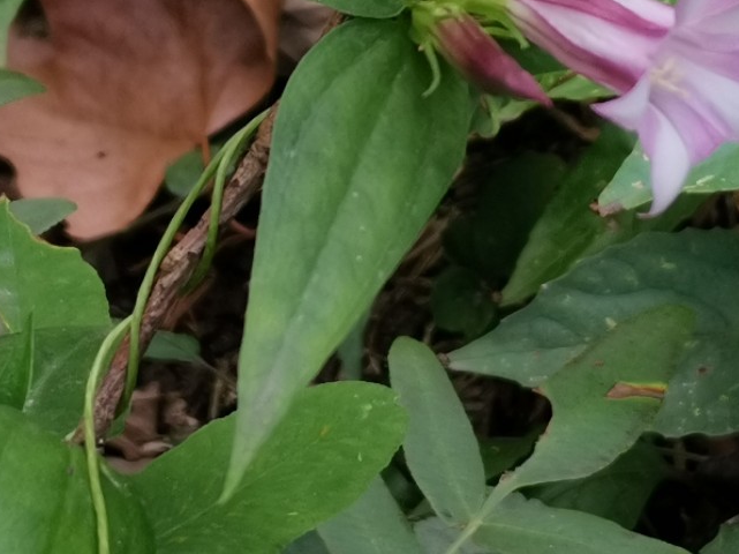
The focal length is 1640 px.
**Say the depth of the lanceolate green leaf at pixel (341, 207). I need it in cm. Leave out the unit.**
23.2

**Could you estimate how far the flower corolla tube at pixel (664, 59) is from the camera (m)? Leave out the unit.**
0.241

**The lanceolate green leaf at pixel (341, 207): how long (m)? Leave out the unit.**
0.069

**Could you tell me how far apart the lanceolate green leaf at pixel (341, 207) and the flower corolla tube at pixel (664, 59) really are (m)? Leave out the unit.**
0.052

